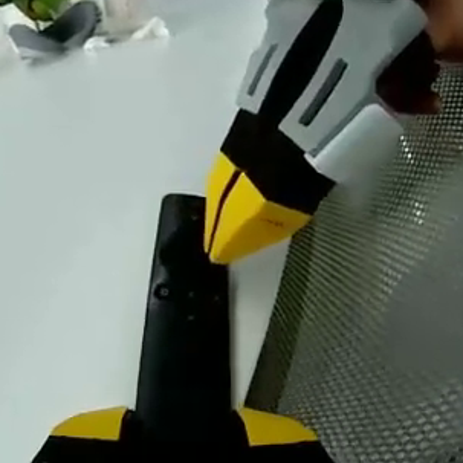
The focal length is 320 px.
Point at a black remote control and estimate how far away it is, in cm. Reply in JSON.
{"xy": [182, 413], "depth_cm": 10.7}
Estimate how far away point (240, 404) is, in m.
0.123
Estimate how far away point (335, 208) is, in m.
0.185
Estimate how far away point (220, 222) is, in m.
0.129
